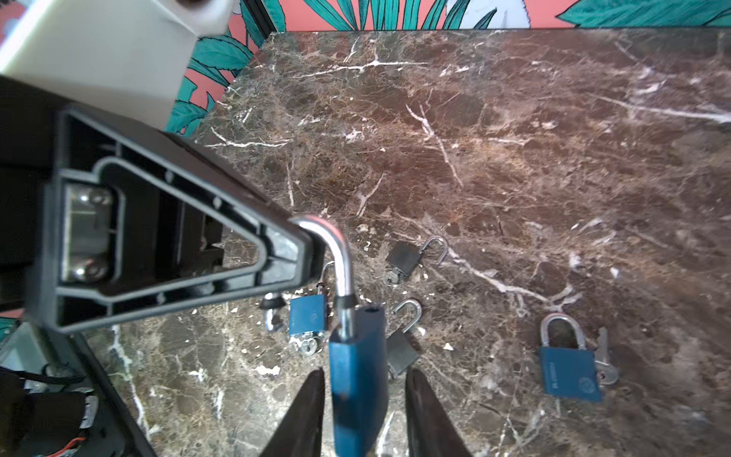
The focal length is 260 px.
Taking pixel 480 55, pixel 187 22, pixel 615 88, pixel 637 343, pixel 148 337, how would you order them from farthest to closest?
pixel 480 55, pixel 148 337, pixel 615 88, pixel 637 343, pixel 187 22

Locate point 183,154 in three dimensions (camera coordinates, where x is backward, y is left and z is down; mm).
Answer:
(-84, 59, -25)

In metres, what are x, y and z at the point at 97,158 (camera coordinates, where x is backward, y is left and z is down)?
(-0.077, 0.080, -0.022)

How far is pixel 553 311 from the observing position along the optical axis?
23.6cm

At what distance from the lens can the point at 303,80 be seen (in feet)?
1.704

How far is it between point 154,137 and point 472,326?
0.267 meters

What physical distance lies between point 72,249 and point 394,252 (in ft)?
0.826

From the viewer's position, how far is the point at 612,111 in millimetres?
296

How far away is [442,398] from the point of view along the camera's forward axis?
23.4 cm

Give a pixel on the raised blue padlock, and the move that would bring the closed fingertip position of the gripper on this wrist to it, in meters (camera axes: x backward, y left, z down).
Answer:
[358,380], offset (0.021, 0.000, -0.012)

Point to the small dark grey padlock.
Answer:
(404,257)

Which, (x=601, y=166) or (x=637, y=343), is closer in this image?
(x=637, y=343)

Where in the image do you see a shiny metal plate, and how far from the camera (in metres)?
(85, 233), 0.077 metres

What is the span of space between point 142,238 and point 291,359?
9.51 inches

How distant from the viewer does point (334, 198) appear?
36.9cm

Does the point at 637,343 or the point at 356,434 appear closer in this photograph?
the point at 356,434

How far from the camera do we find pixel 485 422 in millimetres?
218

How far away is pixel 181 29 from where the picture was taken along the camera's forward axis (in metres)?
0.102

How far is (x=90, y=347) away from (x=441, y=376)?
52.5 centimetres

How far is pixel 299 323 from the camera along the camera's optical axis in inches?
11.41

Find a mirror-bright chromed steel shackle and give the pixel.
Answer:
(340,253)
